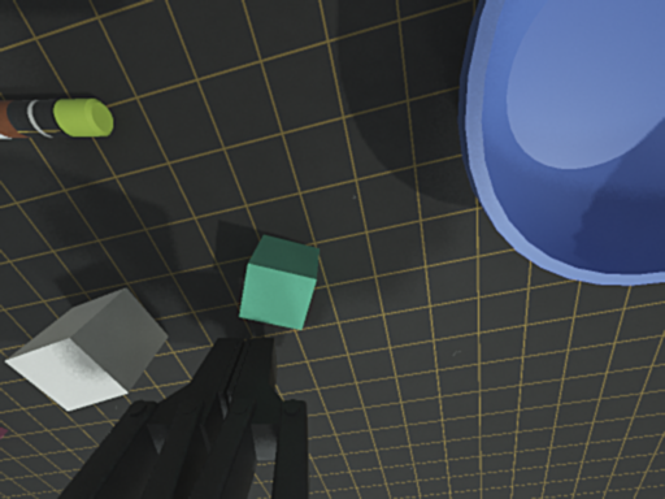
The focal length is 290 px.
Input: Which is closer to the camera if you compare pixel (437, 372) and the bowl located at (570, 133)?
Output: The bowl located at (570, 133).
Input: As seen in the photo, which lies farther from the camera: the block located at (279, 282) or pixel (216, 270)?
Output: Pixel (216, 270).
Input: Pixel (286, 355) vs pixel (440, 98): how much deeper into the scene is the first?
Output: 0.047 metres.
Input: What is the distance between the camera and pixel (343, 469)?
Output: 0.173 metres.
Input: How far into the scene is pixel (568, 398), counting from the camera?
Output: 0.142 metres.
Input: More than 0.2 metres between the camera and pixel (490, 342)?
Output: No.
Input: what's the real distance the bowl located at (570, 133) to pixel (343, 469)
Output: 0.198 metres.
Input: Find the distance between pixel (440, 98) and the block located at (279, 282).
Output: 0.072 metres.
